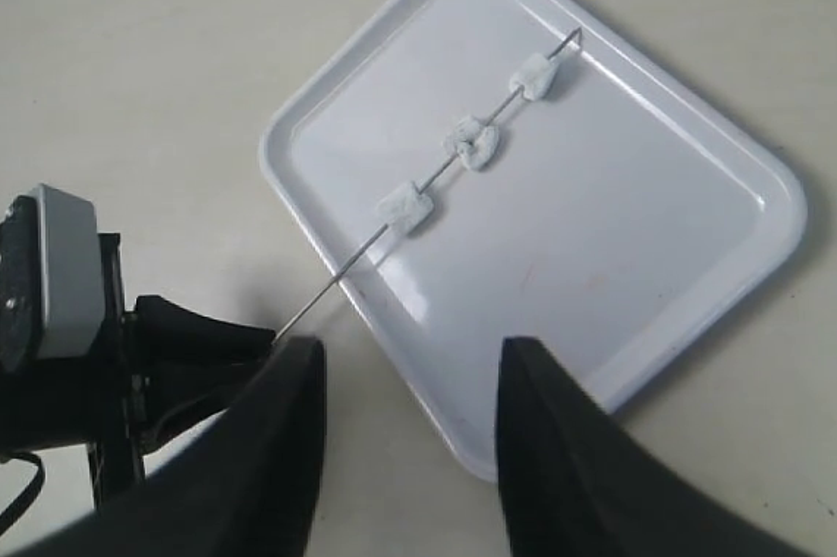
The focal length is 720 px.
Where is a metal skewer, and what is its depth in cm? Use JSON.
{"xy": [488, 120], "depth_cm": 39.5}
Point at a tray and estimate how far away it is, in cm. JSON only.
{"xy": [629, 213], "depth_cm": 34.4}
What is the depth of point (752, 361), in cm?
30.3
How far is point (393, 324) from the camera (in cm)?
37.8
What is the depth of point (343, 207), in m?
0.419
